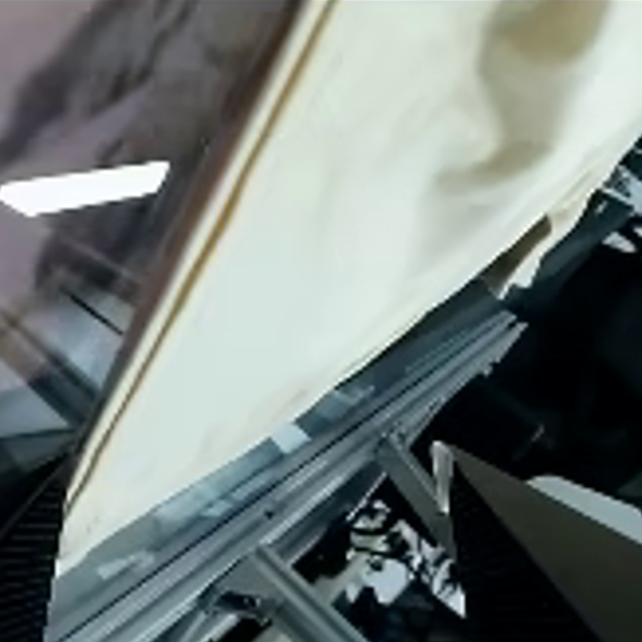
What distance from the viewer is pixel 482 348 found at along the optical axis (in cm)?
83.3

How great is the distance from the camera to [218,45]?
7.55 inches

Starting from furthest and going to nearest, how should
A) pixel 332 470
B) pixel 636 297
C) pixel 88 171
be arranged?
1. pixel 636 297
2. pixel 332 470
3. pixel 88 171

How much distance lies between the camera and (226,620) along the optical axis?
1.635ft

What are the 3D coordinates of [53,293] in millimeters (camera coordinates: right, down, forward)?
(-58, -6, 202)

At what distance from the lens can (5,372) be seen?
0.208m

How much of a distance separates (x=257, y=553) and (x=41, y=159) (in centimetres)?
35.6

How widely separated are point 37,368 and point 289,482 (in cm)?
34.5

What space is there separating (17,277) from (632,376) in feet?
5.560

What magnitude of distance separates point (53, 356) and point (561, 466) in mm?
1663

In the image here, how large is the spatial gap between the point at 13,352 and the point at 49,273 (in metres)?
0.022

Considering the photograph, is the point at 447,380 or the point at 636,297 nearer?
the point at 447,380

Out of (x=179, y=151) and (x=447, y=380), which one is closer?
(x=179, y=151)

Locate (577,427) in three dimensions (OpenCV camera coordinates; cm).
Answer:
(47.0, 19.7, 178.0)

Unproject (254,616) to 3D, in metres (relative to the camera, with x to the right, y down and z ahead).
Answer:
(-0.034, 0.149, 0.472)

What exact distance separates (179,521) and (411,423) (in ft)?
0.966

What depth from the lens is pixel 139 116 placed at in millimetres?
186

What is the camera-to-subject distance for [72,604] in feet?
1.274

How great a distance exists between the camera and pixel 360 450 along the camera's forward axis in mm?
627

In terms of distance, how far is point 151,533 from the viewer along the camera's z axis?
423mm

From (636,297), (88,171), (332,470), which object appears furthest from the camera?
(636,297)

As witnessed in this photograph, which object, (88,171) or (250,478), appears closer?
(88,171)

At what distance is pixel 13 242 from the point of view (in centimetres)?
18.0
